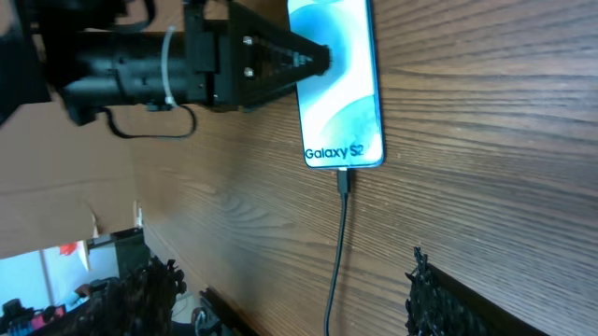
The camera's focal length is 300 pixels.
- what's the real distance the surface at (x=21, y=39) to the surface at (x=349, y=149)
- 23.6 cm
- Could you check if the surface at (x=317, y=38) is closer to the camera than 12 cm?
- nope
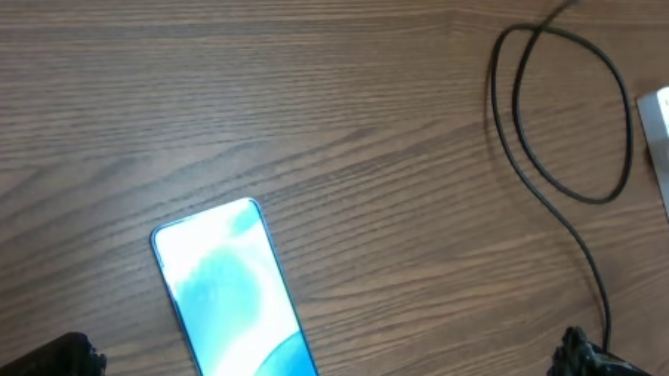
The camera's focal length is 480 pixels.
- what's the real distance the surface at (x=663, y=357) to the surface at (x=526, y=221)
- 23.0 cm
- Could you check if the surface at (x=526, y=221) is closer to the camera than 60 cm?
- yep
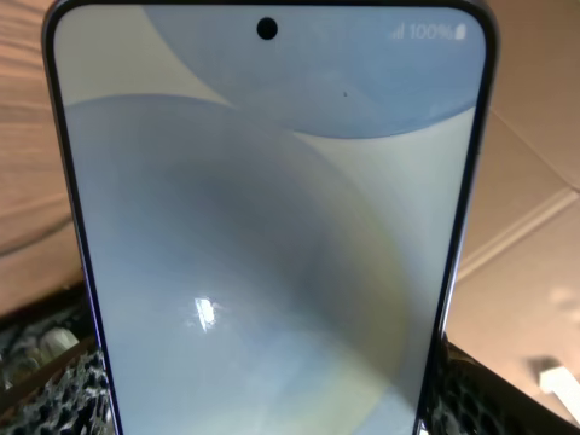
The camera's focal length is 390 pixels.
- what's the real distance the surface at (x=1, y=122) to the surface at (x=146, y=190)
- 21.6 cm
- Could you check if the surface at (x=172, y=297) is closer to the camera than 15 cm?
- yep
